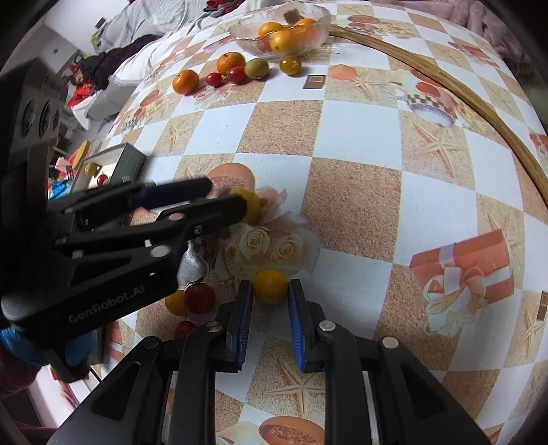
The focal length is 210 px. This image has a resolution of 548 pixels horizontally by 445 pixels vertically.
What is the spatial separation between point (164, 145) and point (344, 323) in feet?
0.829

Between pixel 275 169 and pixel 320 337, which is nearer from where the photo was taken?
pixel 320 337

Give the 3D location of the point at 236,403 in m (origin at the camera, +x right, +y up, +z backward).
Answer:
(-0.025, -0.128, -0.120)

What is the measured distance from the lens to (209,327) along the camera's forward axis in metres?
0.078

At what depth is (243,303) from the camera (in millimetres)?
96

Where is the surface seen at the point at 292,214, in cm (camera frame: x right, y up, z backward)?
(1.6, 1.3, -14.0)

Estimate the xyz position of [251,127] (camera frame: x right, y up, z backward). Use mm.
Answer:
(-15, 95, -171)

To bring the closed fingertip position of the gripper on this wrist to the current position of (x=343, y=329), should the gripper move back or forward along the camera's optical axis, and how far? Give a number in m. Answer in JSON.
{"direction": "back", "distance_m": 0.054}

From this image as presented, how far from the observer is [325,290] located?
122mm

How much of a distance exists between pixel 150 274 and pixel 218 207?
0.061 m

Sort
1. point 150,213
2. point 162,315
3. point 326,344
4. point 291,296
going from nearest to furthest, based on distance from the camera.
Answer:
point 326,344 → point 291,296 → point 162,315 → point 150,213

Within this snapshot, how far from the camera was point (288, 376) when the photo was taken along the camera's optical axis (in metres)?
0.115

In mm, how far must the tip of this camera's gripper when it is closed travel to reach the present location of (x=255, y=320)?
24

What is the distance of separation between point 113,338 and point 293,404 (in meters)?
0.216

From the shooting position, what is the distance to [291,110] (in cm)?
16.1

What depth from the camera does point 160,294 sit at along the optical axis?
2.80 inches

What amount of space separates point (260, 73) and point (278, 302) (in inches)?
8.56

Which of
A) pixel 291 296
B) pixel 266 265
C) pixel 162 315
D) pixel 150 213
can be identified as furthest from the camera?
pixel 150 213

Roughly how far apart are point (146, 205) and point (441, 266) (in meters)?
0.195

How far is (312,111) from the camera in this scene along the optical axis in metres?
0.154

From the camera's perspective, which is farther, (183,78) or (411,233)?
(183,78)

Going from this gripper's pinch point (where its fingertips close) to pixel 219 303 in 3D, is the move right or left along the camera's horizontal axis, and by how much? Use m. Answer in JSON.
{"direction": "left", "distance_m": 0.037}

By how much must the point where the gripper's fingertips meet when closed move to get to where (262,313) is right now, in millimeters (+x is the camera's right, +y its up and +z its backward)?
(-5, -16, -2)

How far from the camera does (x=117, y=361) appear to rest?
0.168 metres

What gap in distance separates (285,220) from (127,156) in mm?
203

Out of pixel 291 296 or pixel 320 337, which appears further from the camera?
pixel 291 296

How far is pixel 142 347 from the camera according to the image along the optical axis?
62 millimetres
